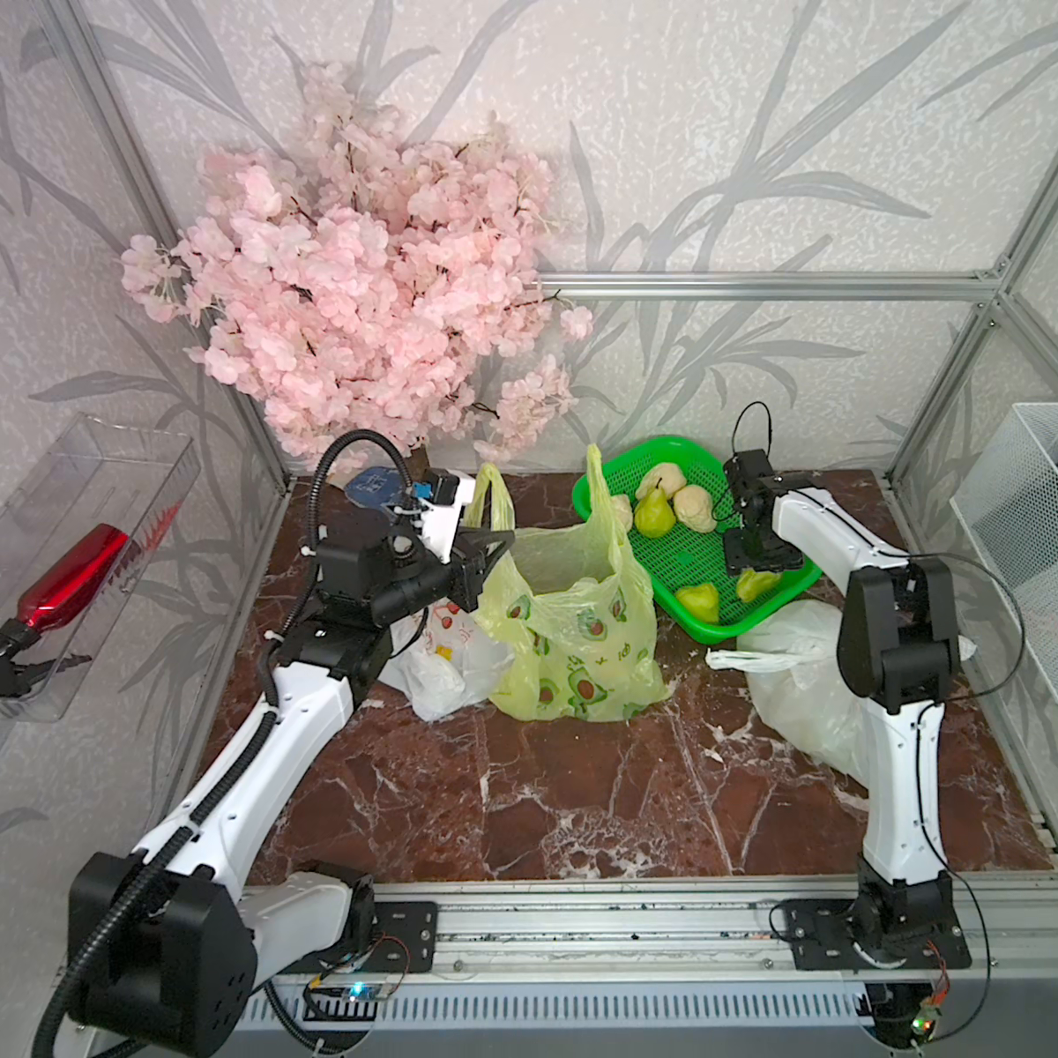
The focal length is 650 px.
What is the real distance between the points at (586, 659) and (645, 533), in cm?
39.2
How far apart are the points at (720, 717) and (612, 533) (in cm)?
33.4
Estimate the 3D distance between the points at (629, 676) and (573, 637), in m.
0.146
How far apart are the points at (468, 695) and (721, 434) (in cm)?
66.9
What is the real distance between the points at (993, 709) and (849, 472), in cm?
47.9
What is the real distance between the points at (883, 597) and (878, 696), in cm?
9.3
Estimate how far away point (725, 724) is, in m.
0.921
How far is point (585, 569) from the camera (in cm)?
94.3
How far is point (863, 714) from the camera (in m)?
0.639
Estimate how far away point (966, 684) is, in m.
0.963
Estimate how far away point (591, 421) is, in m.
1.189
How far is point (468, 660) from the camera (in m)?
0.955
